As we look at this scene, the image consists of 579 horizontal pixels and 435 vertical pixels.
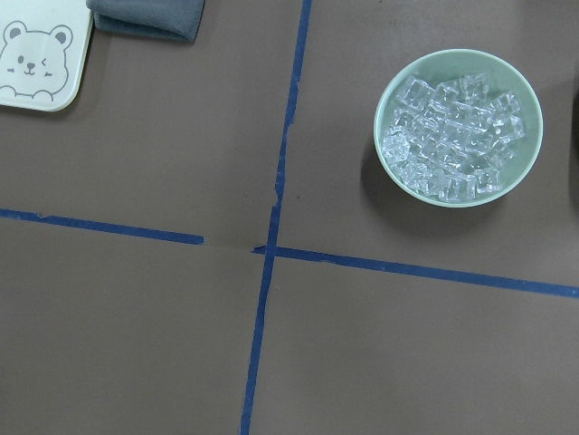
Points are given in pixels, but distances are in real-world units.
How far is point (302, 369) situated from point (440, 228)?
19.1 centimetres

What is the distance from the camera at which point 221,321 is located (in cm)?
42.9

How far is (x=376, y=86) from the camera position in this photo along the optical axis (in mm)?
422

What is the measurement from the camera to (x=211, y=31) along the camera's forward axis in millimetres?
455

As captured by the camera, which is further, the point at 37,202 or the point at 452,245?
the point at 37,202

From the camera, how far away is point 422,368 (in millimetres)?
395

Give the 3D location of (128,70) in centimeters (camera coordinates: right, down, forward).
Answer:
(-18.0, -16.3, 46.7)

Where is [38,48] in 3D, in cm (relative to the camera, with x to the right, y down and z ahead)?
(-29.3, -19.5, 48.4)

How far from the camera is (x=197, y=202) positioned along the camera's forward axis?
0.442m

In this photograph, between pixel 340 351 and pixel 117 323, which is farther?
pixel 117 323

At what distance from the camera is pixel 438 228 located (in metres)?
0.402

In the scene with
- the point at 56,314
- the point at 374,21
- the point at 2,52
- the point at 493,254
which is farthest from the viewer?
the point at 2,52

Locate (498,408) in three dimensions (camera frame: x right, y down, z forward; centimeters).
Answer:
(19.1, 17.6, 38.2)

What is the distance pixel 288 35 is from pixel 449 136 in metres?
0.199

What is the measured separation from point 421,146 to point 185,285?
0.271m

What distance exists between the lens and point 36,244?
468 millimetres

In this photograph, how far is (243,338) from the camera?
16.68 inches

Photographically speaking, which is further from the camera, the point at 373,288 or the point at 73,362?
the point at 73,362

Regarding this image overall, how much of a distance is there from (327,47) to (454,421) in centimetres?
38.5

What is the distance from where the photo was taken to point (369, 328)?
0.405 m

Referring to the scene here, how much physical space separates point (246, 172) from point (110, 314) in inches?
8.30

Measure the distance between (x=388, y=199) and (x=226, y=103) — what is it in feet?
0.647

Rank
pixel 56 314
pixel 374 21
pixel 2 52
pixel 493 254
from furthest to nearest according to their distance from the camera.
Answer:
1. pixel 2 52
2. pixel 56 314
3. pixel 374 21
4. pixel 493 254
